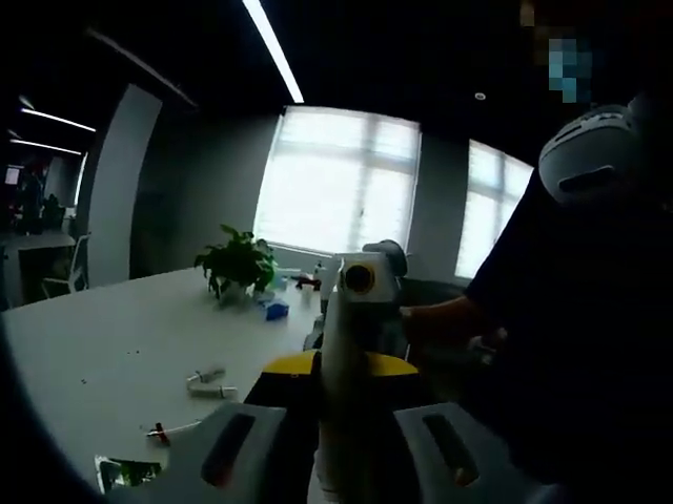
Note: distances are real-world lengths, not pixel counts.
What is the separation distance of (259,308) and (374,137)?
7.517 ft

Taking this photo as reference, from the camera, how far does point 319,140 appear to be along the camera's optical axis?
2415 mm

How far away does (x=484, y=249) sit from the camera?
2.391 meters

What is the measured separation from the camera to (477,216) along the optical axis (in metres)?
2.360

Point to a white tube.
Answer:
[353,400]

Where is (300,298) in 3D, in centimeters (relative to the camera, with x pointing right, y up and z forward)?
(-23.9, -27.0, 126.7)

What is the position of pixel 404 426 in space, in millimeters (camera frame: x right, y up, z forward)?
(18, -50, 48)

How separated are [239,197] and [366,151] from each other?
161.0cm

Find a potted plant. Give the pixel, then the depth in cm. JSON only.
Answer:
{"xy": [238, 264], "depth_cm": 93.7}

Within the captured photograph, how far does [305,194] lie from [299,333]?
1927 mm

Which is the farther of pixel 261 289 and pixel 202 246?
pixel 202 246

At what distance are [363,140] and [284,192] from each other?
1.121 m

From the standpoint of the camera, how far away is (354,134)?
2.390m

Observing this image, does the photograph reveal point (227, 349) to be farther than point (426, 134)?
No

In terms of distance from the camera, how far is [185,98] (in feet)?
6.050

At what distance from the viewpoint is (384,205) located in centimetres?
245.0

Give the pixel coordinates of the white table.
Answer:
(116, 336)

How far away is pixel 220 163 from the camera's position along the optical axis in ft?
7.905

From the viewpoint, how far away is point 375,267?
200 mm

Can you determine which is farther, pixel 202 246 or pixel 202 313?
pixel 202 246
